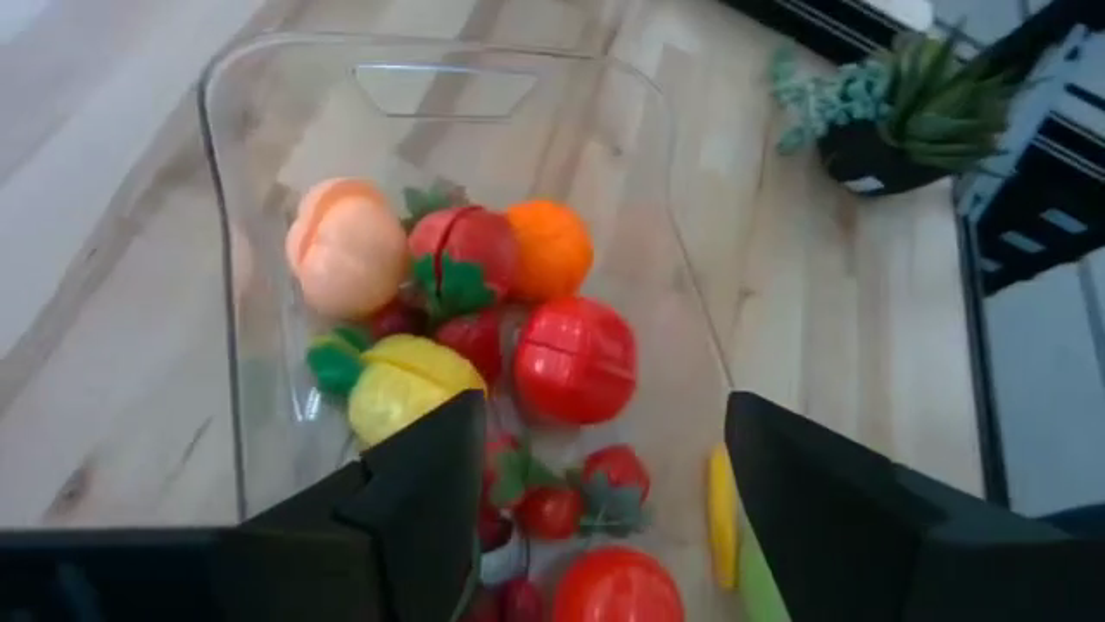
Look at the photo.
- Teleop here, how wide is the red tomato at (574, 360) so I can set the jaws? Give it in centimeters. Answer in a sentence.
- The physical width of the red tomato at (574, 360) comes out to 5.3 cm.
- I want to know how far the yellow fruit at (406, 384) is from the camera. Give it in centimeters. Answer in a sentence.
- From the look of it, the yellow fruit at (406, 384) is 20.9 cm from the camera.
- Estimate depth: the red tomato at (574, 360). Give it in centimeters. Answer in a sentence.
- The camera sees the red tomato at (574, 360) at a depth of 22.6 cm.
